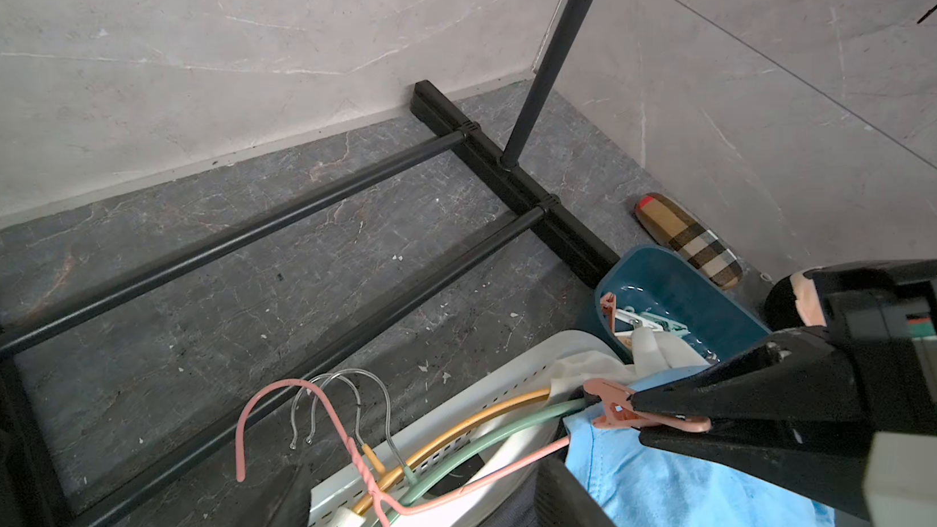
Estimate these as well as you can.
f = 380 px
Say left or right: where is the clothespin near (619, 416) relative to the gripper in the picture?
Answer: Right.
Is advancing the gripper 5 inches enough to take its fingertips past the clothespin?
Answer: Yes.
